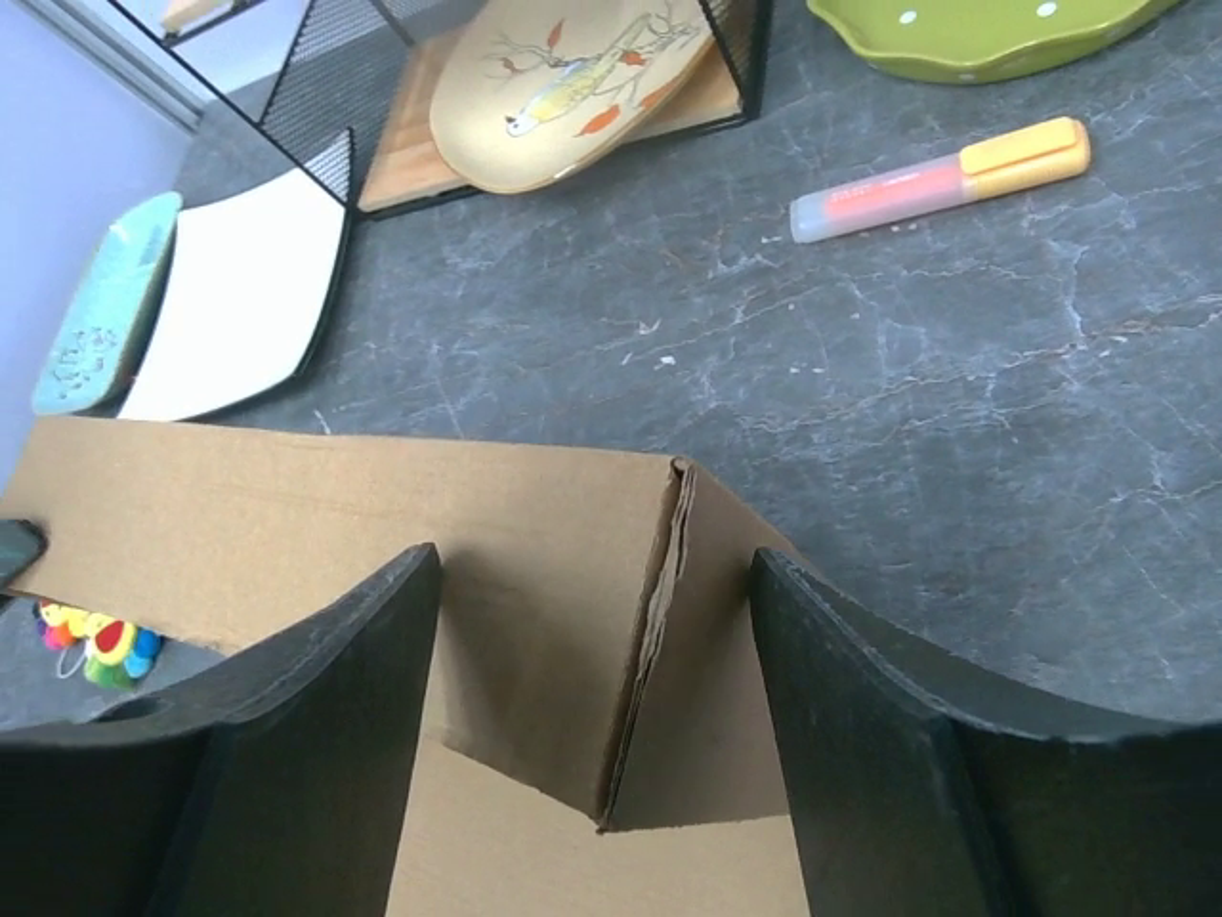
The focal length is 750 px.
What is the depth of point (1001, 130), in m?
0.319
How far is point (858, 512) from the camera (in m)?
0.289
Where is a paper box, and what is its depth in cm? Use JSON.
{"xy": [596, 669], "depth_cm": 12.4}
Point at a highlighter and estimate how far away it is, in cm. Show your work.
Position in the image: (1051, 151)
Edge pixels: (933, 161), (946, 207)
Span in pixels = sqrt((946 - 933)^2 + (207 - 161)^2) = 48 px
True span: about 2.0 cm
Distance = focal length * true span / span in pixels = 750 * 2.0 / 48 = 31.2 cm
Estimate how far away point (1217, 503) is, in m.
0.235
